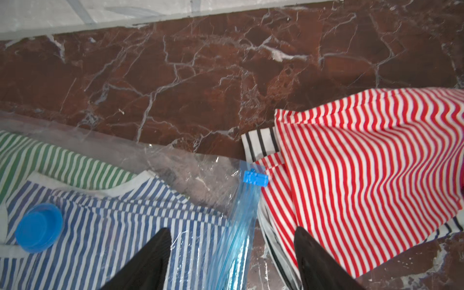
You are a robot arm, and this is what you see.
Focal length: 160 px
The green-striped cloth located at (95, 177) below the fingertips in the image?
No.
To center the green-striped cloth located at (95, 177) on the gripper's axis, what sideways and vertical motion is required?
Move the gripper 194 millimeters left and 58 millimeters down.
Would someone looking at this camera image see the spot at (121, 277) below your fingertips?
Yes.
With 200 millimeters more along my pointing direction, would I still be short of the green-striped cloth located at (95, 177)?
No
